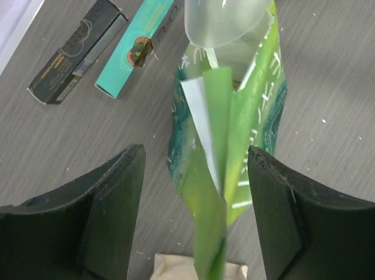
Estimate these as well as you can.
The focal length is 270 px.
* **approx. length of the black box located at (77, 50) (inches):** 7.4
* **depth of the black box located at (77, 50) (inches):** 16.1
